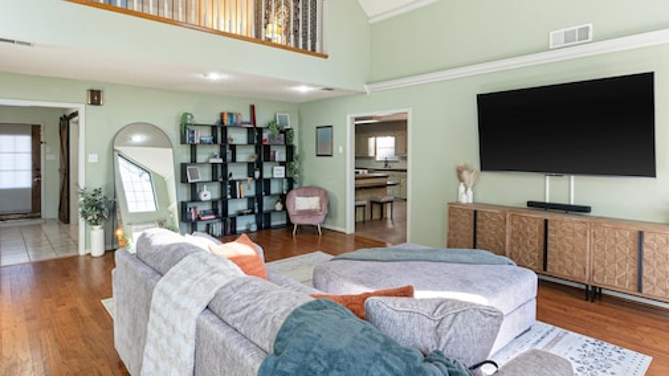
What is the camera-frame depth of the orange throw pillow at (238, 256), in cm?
216.0
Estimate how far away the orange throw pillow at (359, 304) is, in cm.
147.2
